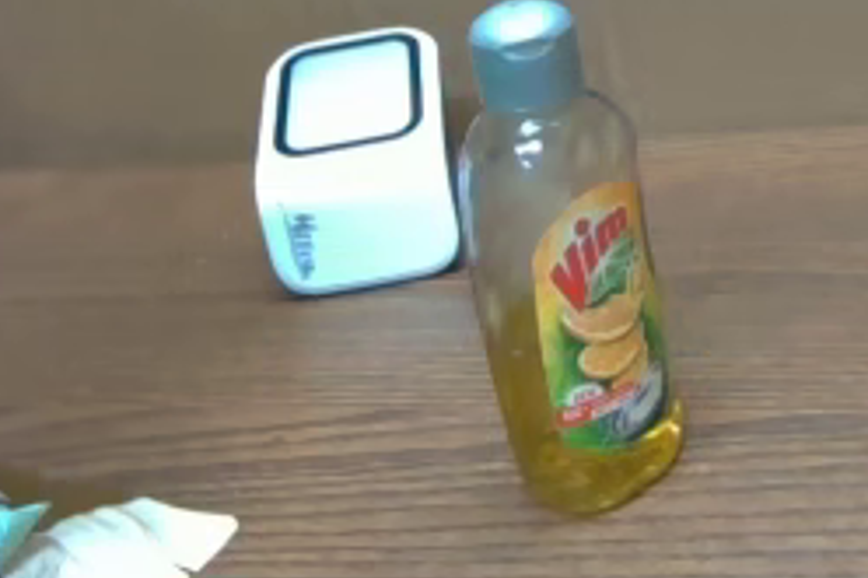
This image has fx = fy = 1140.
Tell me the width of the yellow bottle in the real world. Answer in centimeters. 5.5 centimetres
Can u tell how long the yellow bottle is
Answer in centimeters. 16.5 centimetres
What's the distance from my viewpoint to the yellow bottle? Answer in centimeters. 33.0 centimetres
